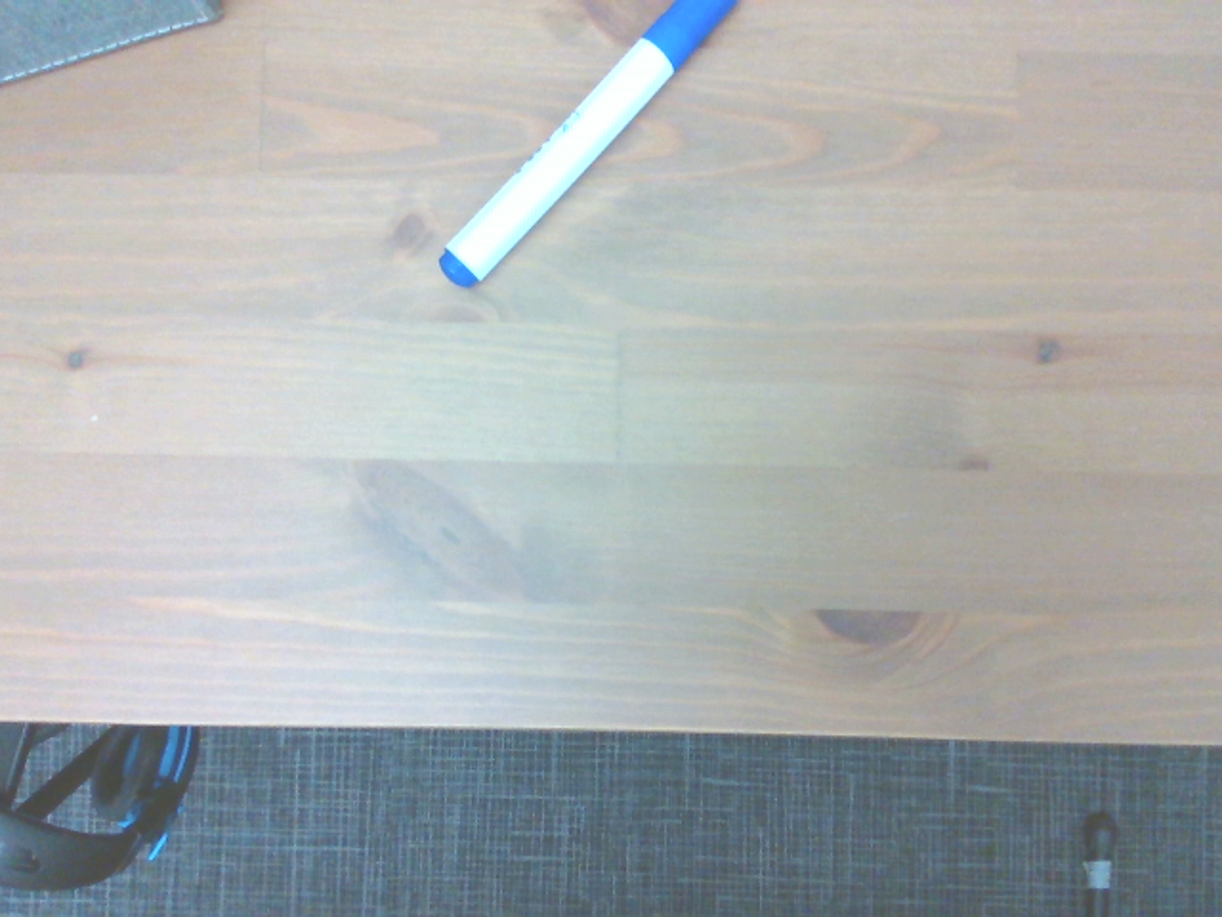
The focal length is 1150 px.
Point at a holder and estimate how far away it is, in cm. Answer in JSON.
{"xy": [96, 29], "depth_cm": 36.7}
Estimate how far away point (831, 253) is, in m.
0.381
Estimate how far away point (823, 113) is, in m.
0.382
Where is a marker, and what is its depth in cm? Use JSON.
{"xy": [573, 144], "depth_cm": 36.7}
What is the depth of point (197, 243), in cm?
38.3
